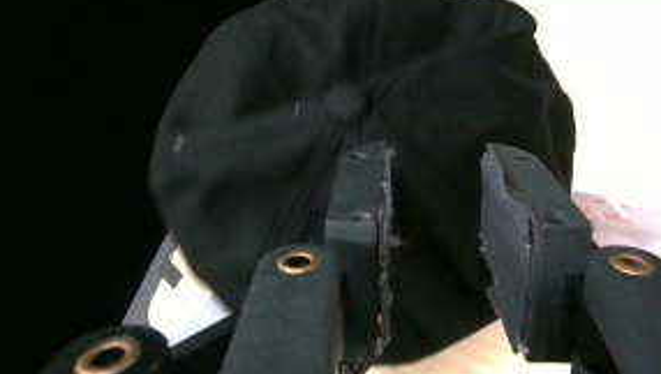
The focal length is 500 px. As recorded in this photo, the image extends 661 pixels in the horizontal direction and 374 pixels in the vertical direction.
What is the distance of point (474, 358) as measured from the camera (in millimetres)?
419

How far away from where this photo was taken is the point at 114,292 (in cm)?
139.6

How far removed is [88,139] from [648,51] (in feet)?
3.77

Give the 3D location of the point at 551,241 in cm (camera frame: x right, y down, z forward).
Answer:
(3.3, 0.8, 7.2)

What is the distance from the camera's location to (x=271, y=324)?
6.3cm

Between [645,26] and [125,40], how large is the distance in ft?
3.59

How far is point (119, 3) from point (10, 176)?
431mm

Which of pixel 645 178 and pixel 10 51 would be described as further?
pixel 10 51

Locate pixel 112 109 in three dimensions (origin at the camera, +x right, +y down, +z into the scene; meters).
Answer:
(-0.501, -0.182, 1.222)

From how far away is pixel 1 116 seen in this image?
3.523 ft

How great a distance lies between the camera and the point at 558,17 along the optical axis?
1.520ft

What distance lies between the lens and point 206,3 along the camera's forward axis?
1308 millimetres

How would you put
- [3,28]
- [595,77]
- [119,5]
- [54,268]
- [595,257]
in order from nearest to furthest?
[595,257]
[595,77]
[3,28]
[119,5]
[54,268]

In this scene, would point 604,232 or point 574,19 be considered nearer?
point 604,232

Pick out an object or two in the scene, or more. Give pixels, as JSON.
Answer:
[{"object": "cap", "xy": [285, 141]}]

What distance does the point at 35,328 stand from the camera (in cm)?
127.4

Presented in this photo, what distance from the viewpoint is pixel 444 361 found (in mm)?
435
